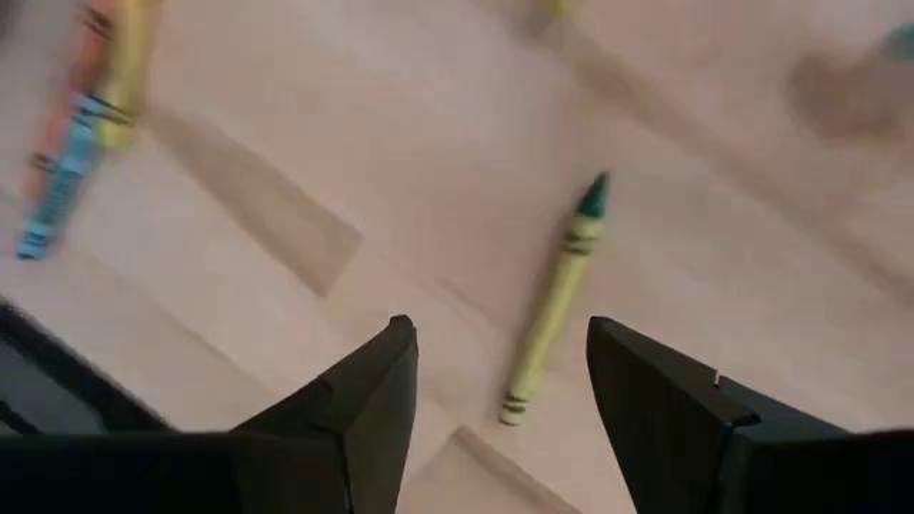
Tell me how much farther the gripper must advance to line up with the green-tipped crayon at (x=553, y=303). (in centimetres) I'd say 5.0 centimetres.
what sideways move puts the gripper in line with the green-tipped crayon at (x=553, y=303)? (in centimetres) Just about 2.0 centimetres to the right.
